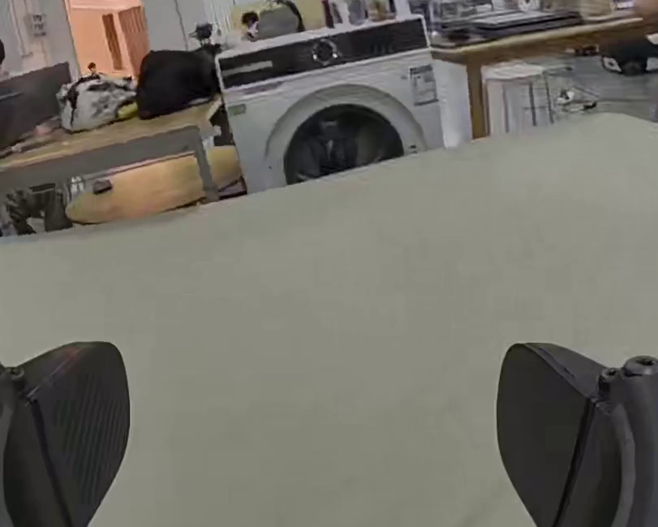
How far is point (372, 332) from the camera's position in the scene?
1.597ft

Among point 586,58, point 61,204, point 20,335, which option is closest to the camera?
point 20,335

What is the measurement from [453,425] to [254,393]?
7.26 inches

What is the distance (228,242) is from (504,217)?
440mm

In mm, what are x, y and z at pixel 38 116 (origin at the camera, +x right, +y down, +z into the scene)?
(-923, -414, 1214)

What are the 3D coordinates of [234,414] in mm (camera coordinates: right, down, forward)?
(-84, 142, 414)

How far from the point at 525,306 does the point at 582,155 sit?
0.474 m

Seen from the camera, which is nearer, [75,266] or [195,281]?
[195,281]

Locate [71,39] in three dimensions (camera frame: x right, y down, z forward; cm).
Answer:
(-349.6, -281.9, 501.3)

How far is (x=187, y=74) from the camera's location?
3.550 feet

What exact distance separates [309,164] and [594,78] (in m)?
3.468

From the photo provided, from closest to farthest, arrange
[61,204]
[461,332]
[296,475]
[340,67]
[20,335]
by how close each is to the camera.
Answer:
[296,475], [461,332], [20,335], [340,67], [61,204]

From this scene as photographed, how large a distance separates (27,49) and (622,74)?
21.807 ft

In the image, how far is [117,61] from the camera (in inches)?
219.23

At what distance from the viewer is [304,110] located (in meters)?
1.183

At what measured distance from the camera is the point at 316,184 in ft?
3.102

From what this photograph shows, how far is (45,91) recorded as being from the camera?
1216 millimetres

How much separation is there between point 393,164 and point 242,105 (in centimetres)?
47.1

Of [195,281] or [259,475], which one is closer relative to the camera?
[259,475]

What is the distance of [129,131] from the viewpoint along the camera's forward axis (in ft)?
3.368

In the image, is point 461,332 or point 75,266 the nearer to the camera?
point 461,332

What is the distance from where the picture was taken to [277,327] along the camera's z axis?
0.526 meters

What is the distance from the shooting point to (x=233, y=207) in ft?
3.022
